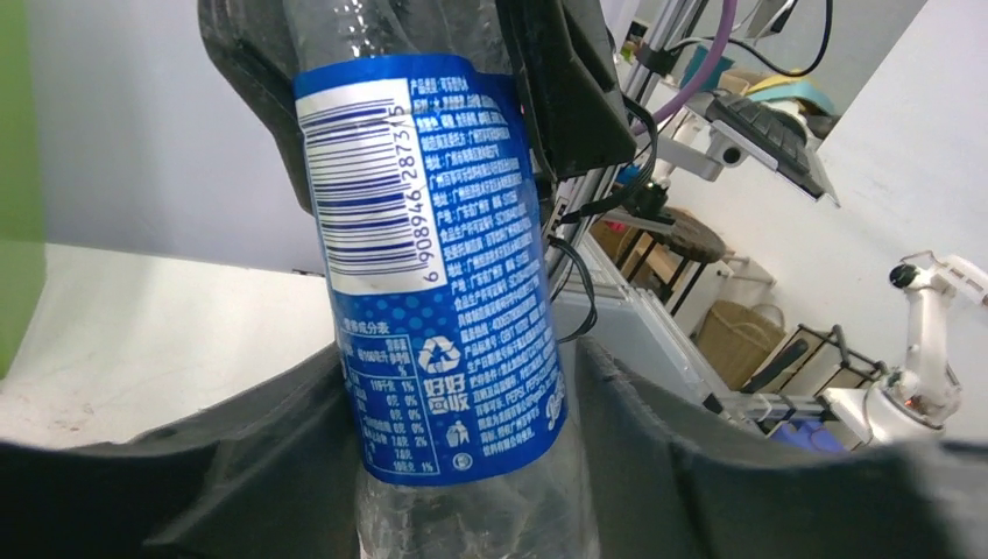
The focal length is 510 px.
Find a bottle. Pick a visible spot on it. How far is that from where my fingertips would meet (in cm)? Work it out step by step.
Where the fingertips would meet: pixel (473, 343), depth ≈ 14.9 cm
Bottle: pixel (474, 483), depth ≈ 9.6 cm
Forward = object depth - fingertip depth = 9.6 - 14.9 = -5.3 cm
Right of the fingertips ≈ 0.2 cm
Down from the fingertips ≈ 2.1 cm
Total distance = sqrt(forward^2 + right^2 + down^2) = sqrt((-5.3)^2 + 0.2^2 + 2.1^2) = 5.7 cm
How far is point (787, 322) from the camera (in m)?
2.212
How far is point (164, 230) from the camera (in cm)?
66.2
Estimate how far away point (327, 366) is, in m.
0.103
